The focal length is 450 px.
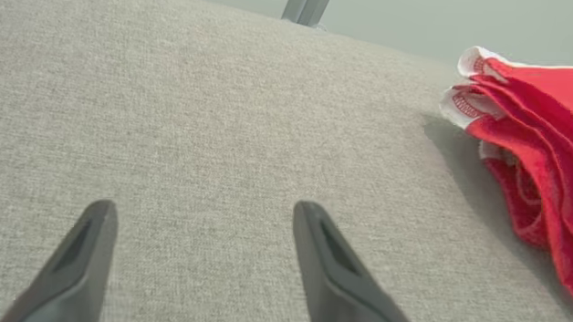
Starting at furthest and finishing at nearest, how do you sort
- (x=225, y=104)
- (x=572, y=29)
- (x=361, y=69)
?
(x=572, y=29) > (x=361, y=69) > (x=225, y=104)

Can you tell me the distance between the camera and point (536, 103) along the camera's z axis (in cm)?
26.1

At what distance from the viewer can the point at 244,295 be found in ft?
0.521

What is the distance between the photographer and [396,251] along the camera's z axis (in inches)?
8.22

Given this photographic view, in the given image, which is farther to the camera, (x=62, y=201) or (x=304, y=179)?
(x=304, y=179)

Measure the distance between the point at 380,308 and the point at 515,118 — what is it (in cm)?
21.1

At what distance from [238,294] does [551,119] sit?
0.622ft

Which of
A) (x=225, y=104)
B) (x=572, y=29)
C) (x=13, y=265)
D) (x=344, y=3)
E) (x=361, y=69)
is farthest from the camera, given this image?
(x=572, y=29)

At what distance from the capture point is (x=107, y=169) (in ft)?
0.562

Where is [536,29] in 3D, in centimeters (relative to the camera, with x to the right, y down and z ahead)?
(49.1, -26.0, 101.6)

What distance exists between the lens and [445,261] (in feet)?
0.714

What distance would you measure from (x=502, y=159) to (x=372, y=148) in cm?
7.9

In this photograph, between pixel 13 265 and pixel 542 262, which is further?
pixel 542 262

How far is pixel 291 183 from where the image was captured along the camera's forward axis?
21.2 centimetres

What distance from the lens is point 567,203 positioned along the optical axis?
0.237m

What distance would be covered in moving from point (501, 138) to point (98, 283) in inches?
9.02

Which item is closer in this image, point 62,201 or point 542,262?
point 62,201

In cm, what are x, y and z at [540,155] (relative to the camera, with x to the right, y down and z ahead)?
(12.3, -0.2, 24.8)

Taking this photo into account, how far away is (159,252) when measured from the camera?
0.155 meters

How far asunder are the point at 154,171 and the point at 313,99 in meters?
0.126

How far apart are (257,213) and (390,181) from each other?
0.086 metres

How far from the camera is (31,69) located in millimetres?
196

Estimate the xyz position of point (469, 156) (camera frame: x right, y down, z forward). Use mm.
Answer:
(108, -2, 296)
